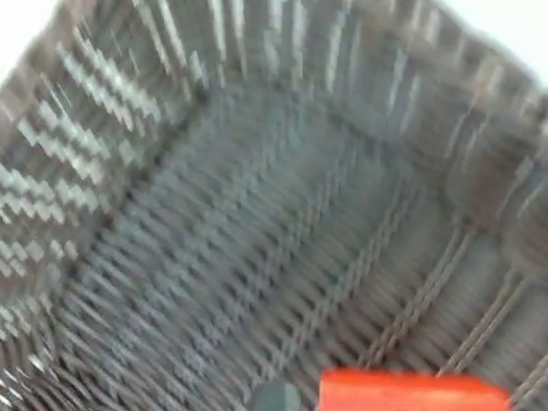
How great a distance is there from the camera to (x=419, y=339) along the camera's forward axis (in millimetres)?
258

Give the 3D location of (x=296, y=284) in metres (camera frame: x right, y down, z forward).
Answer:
(0.008, 0.028, 0.263)

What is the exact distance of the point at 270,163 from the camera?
269mm

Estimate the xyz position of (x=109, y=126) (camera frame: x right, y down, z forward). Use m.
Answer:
(-0.055, -0.027, 0.253)

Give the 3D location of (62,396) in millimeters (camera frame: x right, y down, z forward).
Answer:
(-75, 68, 264)

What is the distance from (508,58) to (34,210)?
0.154 metres

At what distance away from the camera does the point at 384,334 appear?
259 mm

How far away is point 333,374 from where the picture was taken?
0.213 m

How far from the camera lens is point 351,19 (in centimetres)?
22.9

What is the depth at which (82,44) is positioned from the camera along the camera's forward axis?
22.7 centimetres

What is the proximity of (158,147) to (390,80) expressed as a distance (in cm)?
8.7

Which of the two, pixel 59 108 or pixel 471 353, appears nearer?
pixel 59 108

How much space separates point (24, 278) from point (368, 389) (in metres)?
0.127

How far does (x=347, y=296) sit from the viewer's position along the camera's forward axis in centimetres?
26.1

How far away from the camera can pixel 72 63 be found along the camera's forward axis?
8.99 inches

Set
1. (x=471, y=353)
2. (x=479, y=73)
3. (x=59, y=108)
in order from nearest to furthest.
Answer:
(x=479, y=73)
(x=59, y=108)
(x=471, y=353)

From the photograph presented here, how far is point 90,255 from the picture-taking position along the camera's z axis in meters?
0.271

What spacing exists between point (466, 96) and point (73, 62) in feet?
0.379

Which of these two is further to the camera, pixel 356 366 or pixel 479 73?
pixel 356 366

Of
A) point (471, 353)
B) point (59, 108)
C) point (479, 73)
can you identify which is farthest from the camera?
point (471, 353)

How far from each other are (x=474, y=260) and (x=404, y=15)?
89 mm

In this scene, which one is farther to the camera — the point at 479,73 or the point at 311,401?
the point at 311,401

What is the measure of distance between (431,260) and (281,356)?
61 mm
